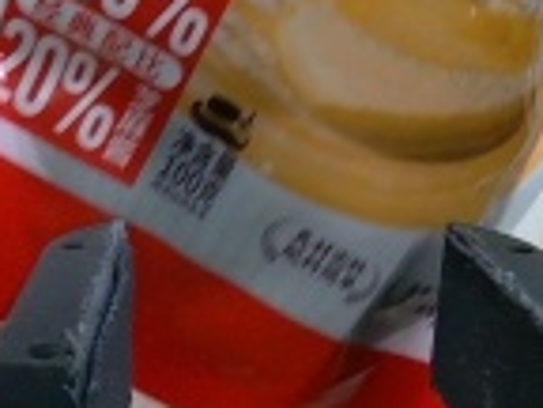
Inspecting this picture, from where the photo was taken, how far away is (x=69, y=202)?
121 millimetres

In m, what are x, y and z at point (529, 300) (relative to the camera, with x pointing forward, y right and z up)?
(0.084, 0.026, -0.010)

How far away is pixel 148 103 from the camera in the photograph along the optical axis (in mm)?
131

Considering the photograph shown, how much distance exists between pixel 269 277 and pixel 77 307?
0.193 feet

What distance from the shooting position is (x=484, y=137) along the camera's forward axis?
12.7 cm

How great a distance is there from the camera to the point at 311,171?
13.1 cm

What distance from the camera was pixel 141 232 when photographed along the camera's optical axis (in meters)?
0.127

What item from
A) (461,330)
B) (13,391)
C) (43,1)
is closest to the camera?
(13,391)

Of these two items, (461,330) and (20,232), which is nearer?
(461,330)

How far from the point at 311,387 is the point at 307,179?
0.036 metres

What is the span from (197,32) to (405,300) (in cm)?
5.2

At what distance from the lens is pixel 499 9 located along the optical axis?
129mm

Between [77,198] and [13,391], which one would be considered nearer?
[13,391]

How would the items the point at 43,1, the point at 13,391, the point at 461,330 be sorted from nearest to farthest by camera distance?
the point at 13,391 < the point at 461,330 < the point at 43,1

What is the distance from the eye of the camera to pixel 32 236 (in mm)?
121

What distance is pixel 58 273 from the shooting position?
0.086 meters

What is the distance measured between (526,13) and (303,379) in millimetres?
68

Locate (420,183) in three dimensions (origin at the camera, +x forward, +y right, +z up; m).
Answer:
(0.121, 0.021, 0.003)

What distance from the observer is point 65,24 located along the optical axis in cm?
12.2

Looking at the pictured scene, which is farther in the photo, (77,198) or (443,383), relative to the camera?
(77,198)

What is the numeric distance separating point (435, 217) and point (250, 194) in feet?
0.100

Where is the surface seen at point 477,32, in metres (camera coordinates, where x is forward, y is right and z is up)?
(0.129, 0.031, 0.026)
